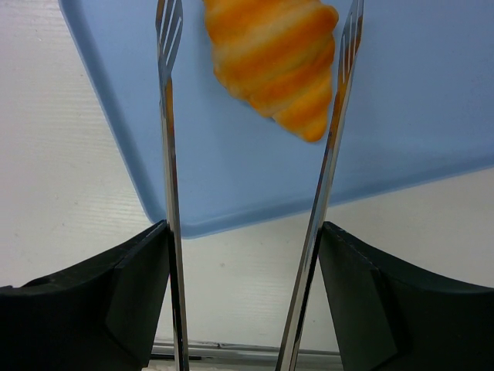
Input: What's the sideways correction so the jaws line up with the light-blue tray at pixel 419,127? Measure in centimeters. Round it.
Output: Roughly 13 cm right for the light-blue tray at pixel 419,127.
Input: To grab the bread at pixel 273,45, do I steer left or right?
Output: Pretty sure it's right.
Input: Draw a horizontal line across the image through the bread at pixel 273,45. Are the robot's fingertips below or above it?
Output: The robot's fingertips appear below the bread at pixel 273,45 in the image.
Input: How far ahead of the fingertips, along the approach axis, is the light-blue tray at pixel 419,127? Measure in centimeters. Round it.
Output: About 10 cm along the axis.
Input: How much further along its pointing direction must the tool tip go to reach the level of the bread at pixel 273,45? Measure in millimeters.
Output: About 92 mm along the axis.
